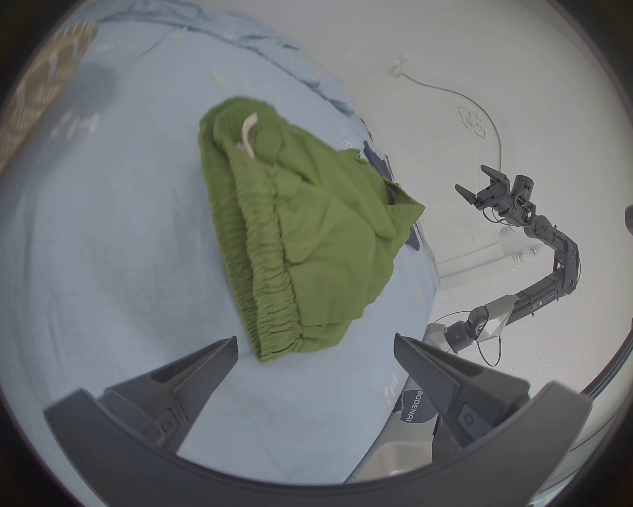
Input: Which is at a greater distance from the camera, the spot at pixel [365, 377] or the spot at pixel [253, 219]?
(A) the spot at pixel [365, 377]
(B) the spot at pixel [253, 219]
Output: (A)
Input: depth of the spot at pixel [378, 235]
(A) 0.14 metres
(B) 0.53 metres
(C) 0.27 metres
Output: (C)
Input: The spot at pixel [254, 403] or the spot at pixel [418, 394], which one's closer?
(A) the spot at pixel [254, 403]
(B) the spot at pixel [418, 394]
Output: (A)
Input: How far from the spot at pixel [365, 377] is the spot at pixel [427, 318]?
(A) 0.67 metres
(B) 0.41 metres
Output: (B)
